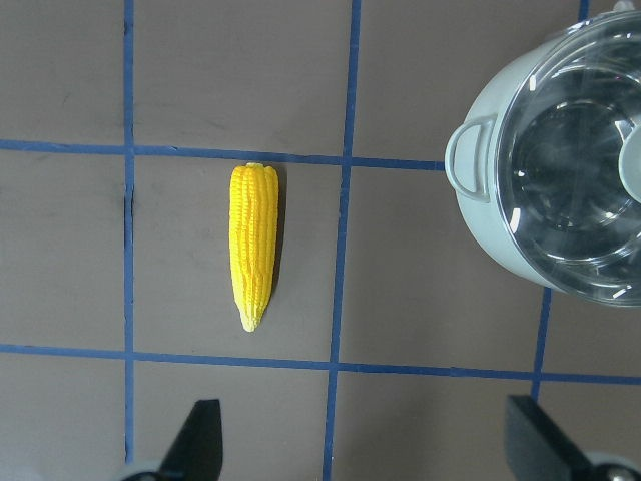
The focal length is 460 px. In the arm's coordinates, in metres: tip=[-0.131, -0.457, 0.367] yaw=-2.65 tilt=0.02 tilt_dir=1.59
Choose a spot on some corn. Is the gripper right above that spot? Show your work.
Corn: at (252, 244)
Spot straight below the gripper: (337, 251)
Gap right in the image ≈ -0.088 m
Gap up in the image ≈ 0.015 m
Image right, in the arm's axes = (cos(yaw), sin(yaw)) = (cos(-2.65), sin(-2.65)) = (-0.882, -0.472)
Image up, in the arm's axes = (-sin(yaw), cos(yaw)) = (0.472, -0.882)
Move = gap right * image right + gap up * image up = -0.088 * (-0.882, -0.472) + 0.015 * (0.472, -0.882) = (0.085, 0.028) m
New position = tip + move = (-0.131, -0.457) + (0.085, 0.028) = (-0.046, -0.429) m
Distance to move = sqrt(0.085^2 + 0.028^2) = 0.089 m
Lined up (within 0.02 m)? 0.089 >= 0.02, so no
